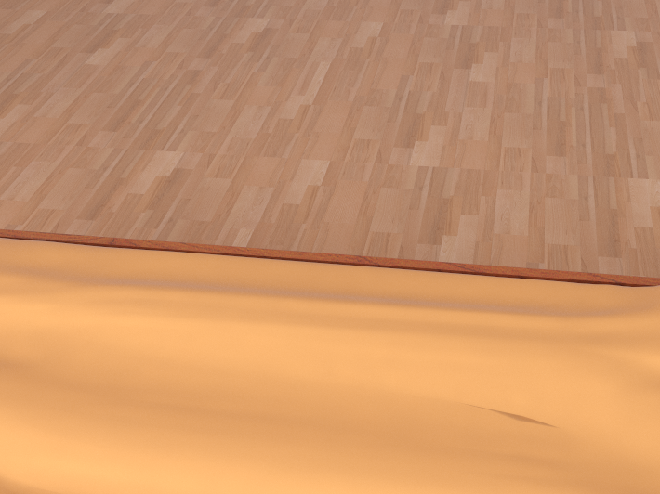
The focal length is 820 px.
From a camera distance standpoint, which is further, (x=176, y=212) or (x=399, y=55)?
(x=399, y=55)

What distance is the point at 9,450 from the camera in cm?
93

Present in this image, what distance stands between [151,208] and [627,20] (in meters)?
1.58

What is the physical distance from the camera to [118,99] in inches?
91.0

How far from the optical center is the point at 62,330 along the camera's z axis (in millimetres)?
1099

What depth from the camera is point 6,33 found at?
2715 millimetres

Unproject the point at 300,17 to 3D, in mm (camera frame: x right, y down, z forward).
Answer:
(-91, -735, 2683)

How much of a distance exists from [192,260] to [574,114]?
1249 mm

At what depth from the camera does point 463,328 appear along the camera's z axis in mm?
1031

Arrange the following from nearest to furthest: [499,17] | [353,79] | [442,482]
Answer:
[442,482]
[353,79]
[499,17]

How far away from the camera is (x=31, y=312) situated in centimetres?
112

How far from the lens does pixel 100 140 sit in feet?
7.02

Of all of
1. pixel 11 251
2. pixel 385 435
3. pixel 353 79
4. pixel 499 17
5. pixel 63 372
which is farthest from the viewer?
pixel 499 17

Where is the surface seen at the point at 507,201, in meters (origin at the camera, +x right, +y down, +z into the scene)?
(0.39, -0.10, 1.81)

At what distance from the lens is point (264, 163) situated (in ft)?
6.57

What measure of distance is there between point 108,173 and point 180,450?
1.24 metres

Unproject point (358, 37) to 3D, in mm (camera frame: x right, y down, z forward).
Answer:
(88, -637, 2535)

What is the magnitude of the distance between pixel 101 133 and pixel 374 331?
1363 millimetres

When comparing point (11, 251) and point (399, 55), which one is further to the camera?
point (399, 55)

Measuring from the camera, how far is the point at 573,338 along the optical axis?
1002 mm

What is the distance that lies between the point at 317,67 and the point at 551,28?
0.74m

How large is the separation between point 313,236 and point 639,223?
0.69 meters

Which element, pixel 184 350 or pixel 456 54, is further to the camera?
pixel 456 54
